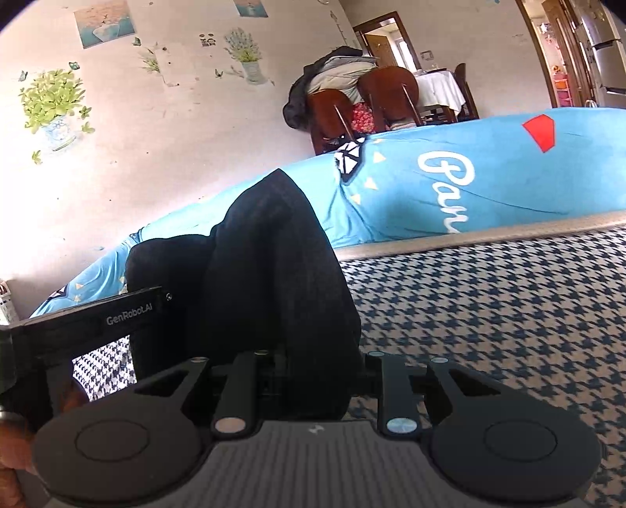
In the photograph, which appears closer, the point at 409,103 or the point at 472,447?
the point at 472,447

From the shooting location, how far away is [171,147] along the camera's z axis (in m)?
1.19

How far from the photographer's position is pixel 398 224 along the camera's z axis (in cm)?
45.7

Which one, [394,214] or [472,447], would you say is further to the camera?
[394,214]

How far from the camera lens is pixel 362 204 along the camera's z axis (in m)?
0.47

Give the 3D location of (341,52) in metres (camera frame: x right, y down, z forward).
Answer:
(0.157, -1.330, 1.403)

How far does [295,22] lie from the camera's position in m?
1.81

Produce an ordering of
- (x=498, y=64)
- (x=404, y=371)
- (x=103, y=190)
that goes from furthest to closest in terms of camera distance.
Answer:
1. (x=498, y=64)
2. (x=103, y=190)
3. (x=404, y=371)

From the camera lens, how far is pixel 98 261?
2.276 ft

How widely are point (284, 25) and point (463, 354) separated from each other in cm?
254.9

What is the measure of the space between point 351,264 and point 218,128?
1329 millimetres

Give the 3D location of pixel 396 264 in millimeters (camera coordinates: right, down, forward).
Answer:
(120, -10, 419)

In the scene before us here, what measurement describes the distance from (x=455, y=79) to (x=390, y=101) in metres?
0.59

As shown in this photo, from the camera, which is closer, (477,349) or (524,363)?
(524,363)

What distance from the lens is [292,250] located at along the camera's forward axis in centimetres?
15.9

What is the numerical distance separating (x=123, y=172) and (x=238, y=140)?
698 mm

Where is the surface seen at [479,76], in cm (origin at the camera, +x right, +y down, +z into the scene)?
(213.6, -252.6, 270.4)

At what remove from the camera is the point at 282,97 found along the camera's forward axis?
1739 mm

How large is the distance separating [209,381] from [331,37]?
3132 mm

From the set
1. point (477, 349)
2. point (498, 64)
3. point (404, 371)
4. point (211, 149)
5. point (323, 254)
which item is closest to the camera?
point (404, 371)

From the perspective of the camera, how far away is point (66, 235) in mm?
843

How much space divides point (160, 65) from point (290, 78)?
1.02 meters

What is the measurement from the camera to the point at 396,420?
2.27 inches
